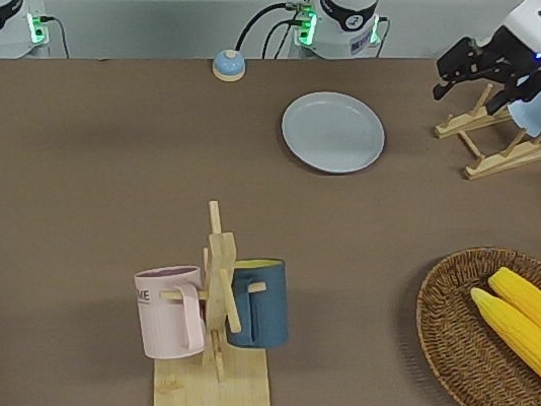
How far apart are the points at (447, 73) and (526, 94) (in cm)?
13.1
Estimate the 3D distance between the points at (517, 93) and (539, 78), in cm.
4.0
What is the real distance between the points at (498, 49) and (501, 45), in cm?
0.7
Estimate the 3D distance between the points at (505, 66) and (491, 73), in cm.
2.0
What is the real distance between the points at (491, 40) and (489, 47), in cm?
1.0
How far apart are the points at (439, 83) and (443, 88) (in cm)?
1.0
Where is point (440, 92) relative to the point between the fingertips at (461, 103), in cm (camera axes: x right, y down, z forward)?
-4.3, -1.2, -2.6
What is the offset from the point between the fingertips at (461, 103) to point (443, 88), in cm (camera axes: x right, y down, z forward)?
-4.1, -1.7, -3.2
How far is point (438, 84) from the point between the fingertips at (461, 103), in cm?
5.9
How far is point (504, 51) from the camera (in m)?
0.826
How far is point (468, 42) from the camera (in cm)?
85.1
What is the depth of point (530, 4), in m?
0.758
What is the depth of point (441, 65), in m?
0.889
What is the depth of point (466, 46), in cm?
84.8
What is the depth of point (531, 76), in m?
0.882
